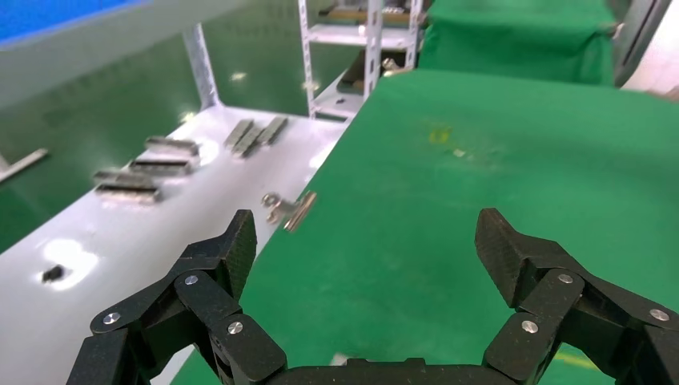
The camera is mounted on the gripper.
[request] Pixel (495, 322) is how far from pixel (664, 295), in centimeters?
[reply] Around 18.1cm, point to point.
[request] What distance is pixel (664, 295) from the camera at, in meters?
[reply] Maybe 0.351m.
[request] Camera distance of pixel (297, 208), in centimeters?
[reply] 45.9cm.
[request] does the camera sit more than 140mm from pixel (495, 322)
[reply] Yes.
